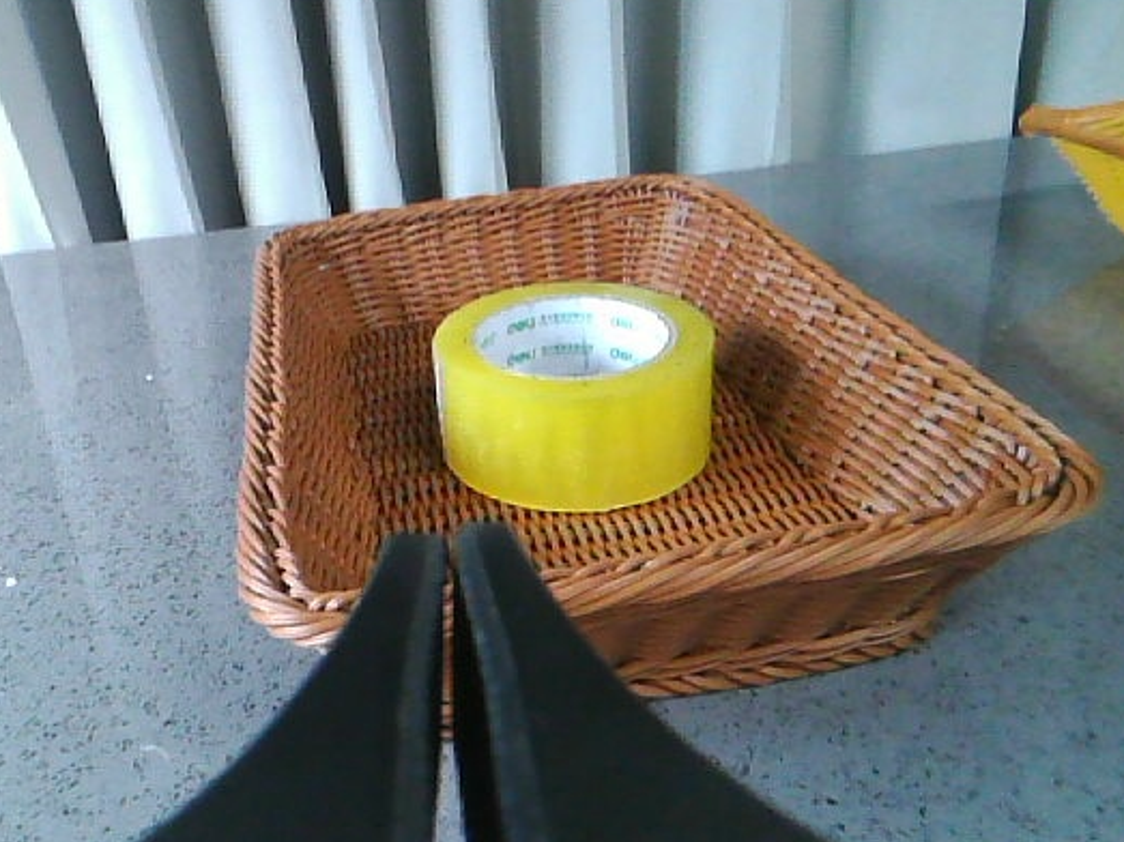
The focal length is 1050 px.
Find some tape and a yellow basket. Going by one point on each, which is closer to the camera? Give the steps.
Tape: at (574, 385), depth ≈ 38.1 cm
Yellow basket: at (1103, 138), depth ≈ 55.9 cm
Compare the depths: 38.1 < 55.9
Closer to the camera: tape
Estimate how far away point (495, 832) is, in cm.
7.4
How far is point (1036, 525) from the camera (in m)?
0.28
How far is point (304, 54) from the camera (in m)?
0.75
